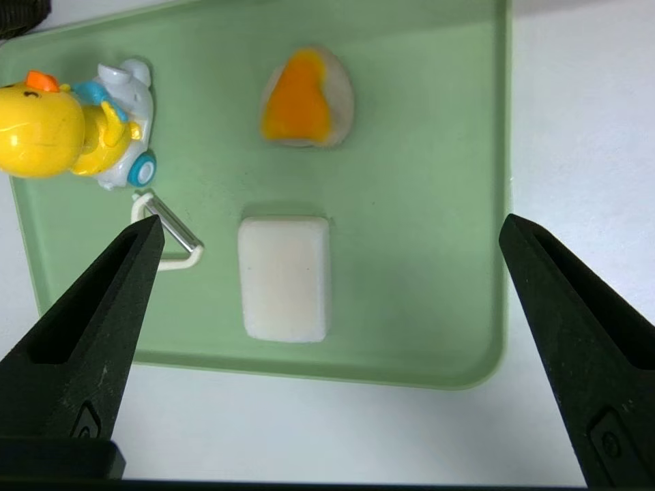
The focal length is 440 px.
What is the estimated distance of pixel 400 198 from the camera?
0.291 metres

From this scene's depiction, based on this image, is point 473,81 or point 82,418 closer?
point 82,418

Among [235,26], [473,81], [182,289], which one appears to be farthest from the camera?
[182,289]

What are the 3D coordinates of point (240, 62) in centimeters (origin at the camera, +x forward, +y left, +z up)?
(29.6, 5.9, 12.4)

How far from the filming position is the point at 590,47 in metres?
0.252

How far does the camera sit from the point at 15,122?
0.710 feet

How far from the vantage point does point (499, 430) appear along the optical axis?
0.308m

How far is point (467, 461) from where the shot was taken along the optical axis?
31.8 cm

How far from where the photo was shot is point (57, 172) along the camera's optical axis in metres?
0.245

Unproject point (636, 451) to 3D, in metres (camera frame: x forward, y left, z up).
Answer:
(0.071, -0.047, -0.032)

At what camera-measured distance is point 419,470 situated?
0.329m

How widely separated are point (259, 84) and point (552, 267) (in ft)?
0.810

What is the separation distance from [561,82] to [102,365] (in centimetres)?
27.4

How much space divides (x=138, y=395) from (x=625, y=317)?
1.277ft

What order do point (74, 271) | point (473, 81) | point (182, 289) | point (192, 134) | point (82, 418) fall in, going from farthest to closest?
point (74, 271) > point (182, 289) > point (192, 134) > point (473, 81) > point (82, 418)

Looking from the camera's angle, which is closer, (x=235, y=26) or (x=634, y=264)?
(x=634, y=264)

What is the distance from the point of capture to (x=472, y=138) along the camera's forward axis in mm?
273

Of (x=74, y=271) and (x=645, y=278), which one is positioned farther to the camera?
(x=74, y=271)

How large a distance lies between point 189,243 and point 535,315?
27.3cm

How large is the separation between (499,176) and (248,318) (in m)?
0.186

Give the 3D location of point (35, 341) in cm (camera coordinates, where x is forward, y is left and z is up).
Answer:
(7.3, 5.1, -1.7)

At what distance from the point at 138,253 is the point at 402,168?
0.214 m

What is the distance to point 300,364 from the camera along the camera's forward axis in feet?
1.094
